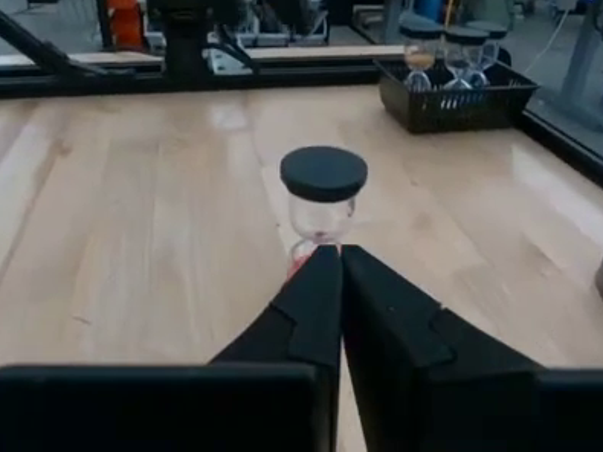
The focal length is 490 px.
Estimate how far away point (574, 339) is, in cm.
28.9
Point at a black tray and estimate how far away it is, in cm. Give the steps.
Position in the image: (437, 110)
Endpoints: (380, 97), (526, 99)
Size in the image = √((526 - 380)² + (99 - 97)²) = 146 px
Real size ≈ 15.9 cm
Distance from the camera = focal length × real size / size in the image = 490 × 15.9 / 146 = 53.4 cm
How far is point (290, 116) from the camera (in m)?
0.57
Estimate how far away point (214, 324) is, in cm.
29.4
